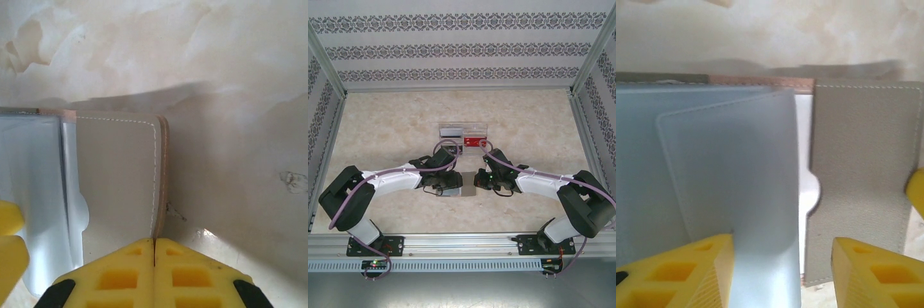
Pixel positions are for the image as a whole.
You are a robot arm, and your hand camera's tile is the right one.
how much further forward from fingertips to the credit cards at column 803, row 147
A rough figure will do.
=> Roughly 3 cm ahead of the tips.
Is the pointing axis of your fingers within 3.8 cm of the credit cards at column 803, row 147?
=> Yep.
